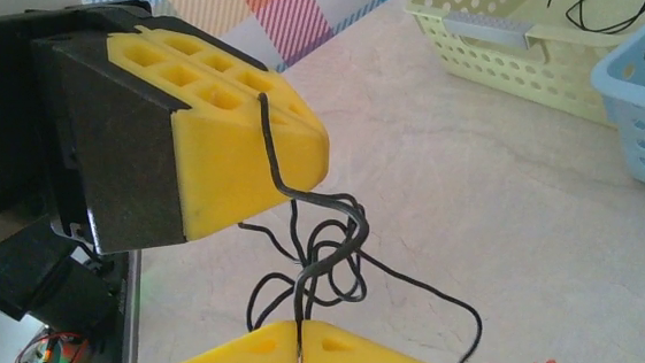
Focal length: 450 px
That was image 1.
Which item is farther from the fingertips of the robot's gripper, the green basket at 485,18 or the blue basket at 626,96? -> The green basket.
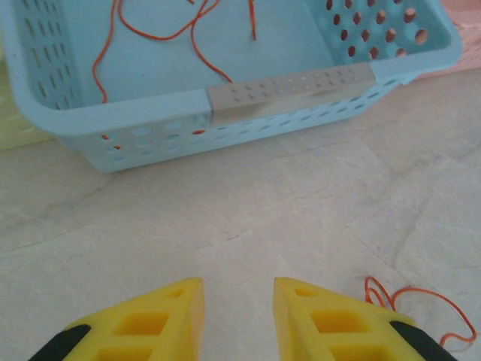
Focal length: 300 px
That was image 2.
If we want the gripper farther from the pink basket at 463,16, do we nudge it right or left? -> Left.
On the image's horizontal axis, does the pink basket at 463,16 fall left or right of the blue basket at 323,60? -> Right.
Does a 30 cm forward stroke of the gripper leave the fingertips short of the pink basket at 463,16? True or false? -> False.
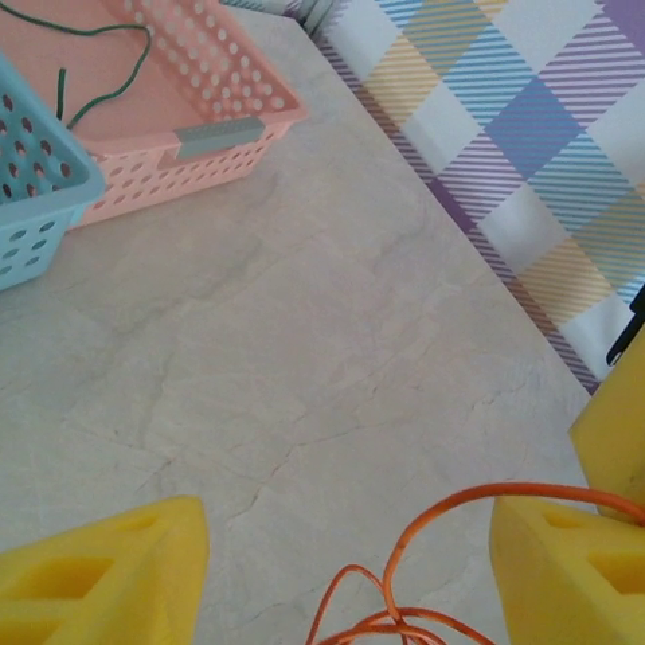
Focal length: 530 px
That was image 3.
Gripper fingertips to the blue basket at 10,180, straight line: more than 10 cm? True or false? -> True.
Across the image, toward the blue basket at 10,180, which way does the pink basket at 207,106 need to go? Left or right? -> Left.
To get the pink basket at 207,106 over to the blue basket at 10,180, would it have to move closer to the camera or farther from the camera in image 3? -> Closer.
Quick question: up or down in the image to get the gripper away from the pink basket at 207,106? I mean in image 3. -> Down.
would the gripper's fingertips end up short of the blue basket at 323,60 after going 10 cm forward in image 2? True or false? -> True.
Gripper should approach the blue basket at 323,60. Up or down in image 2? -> Up.
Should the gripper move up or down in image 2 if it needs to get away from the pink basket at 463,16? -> Down.
